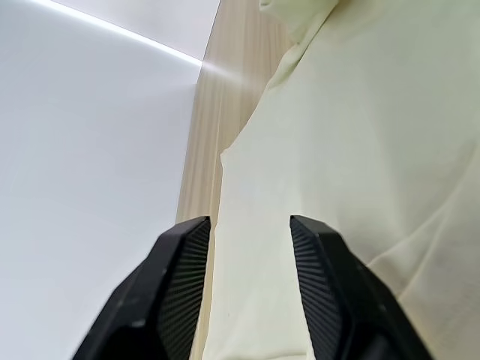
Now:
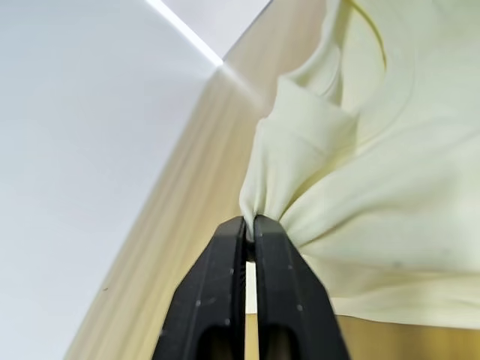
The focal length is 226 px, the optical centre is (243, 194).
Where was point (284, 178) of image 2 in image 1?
moved
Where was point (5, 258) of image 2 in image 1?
[60, 335]
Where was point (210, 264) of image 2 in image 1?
on the gripper
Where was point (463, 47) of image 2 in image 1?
out of view
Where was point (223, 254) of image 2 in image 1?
on the gripper
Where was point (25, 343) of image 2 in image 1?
out of view
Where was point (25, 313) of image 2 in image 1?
out of view
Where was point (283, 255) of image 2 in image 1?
on the gripper
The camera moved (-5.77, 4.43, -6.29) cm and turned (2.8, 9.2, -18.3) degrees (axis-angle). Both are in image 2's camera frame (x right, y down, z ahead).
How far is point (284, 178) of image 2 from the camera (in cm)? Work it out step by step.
Match in image 1: it moved, so can't triangulate
Estimated depth ≈ 10.3 cm
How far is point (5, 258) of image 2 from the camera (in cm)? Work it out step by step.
Match in image 1: (60, 335)
Lens distortion: small
Corrected for the turn = (60, 335) rotated by (-2.8, -9.2, 18.3) degrees = (-65, 293)
Shift in x = -65 − 5 = -70 px
Pixels from centre = -65 − 243 = -308 px
Depth = (focal length × move right − pixels from centre × move ahead) / shift = (226 × (-5.77) − (-308) × (-6.29)) / (-70) = (-1304.02 − 1937.32) / (-70) = -3241.34 / (-70) = 46.3 cm
